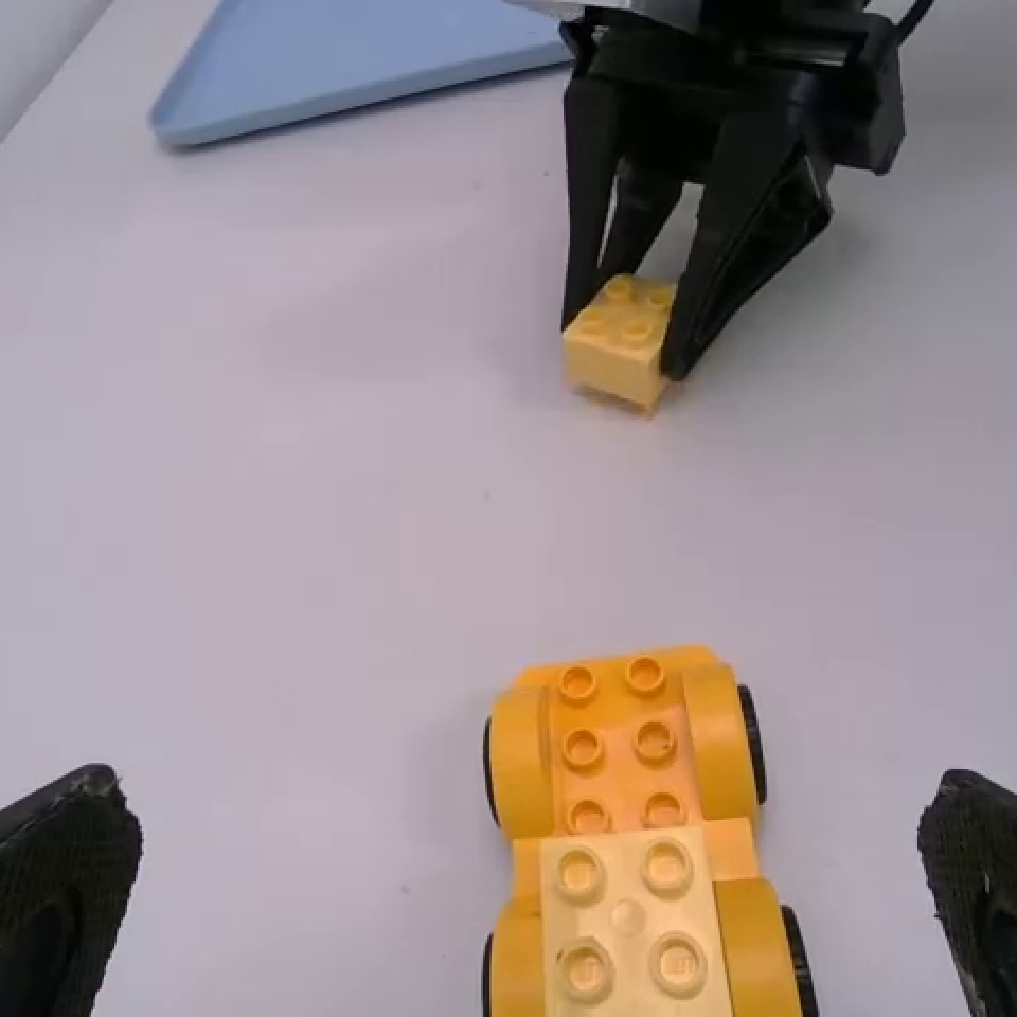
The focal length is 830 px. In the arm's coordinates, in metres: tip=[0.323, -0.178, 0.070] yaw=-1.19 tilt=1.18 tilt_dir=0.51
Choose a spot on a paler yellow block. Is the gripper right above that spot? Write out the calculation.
Paler yellow block: at (630, 918)
Going straight down, the gripper lands at: (634, 951)
Gap right in the picture: about 0.000 m
Gap up in the picture: about 0.005 m
Picture right, in the arm's axes = (cos(yaw), sin(yaw)) = (cos(-1.19), sin(-1.19)) = (0.372, -0.928)
Picture up, in the arm's axes = (-sin(yaw), cos(yaw)) = (0.928, 0.372)
Move = gap right * picture right + gap up * picture up = 0.000 * (0.372, -0.928) + 0.005 * (0.928, 0.372) = (0.005, 0.002) m
Goal = tip + move = (0.323, -0.178) + (0.005, 0.002) = (0.328, -0.176) m
Length of the move = sqrt(0.005^2 + 0.002^2) = 0.005 m
Lined up (within 0.02 m)? 0.005 < 0.02, so yes
